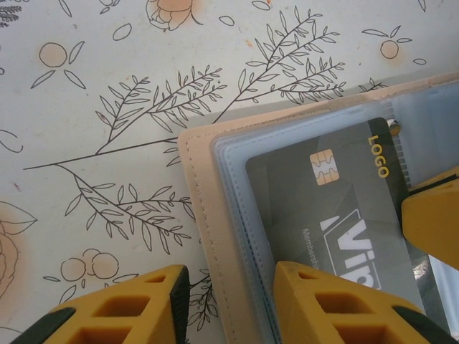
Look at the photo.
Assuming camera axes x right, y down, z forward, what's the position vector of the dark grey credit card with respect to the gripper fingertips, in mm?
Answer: (34, -28, 4)
